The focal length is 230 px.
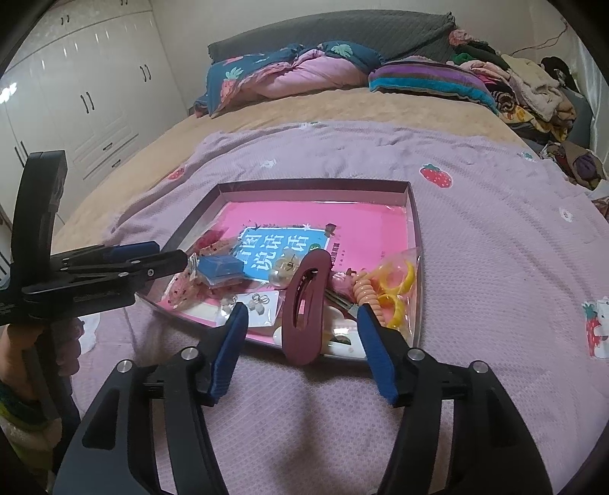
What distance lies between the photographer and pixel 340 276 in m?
0.204

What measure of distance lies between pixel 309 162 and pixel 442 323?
351mm

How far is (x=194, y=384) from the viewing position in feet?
0.208

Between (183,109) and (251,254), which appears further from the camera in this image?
(183,109)

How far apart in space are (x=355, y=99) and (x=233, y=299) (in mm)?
903

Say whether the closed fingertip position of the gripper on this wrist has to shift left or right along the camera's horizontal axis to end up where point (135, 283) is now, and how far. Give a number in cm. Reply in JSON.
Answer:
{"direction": "left", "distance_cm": 11.2}

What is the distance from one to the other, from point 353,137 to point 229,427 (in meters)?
0.545

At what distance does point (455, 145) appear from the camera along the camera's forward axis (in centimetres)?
39.6

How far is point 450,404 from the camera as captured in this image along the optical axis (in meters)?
0.128

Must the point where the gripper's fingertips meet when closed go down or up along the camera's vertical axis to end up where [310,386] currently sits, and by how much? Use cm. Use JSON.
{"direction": "down", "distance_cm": 7.6}

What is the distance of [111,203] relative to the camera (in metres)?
0.617

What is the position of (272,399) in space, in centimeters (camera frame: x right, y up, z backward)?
(-2.5, -12.6, -16.7)

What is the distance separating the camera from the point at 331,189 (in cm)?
32.1

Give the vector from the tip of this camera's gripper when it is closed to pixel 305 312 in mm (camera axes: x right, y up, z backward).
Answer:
(1, -10, -42)

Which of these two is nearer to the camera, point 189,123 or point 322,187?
point 322,187

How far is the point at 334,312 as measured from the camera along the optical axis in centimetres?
17.9

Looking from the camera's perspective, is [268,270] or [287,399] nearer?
[287,399]

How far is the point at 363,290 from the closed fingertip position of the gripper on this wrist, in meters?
0.081

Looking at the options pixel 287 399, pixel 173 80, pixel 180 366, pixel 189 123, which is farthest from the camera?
pixel 173 80

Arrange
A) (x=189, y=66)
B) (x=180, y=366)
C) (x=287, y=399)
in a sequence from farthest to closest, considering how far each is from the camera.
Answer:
(x=189, y=66), (x=287, y=399), (x=180, y=366)

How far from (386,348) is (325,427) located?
0.398 ft

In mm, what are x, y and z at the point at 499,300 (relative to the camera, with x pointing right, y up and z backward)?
(200, -51, -170)

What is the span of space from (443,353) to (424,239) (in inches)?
5.30

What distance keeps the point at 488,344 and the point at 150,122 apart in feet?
9.567

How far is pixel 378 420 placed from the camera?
140 millimetres

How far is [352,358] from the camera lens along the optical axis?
147 millimetres

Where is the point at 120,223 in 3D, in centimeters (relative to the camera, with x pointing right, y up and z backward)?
(-40.7, 5.9, -40.2)
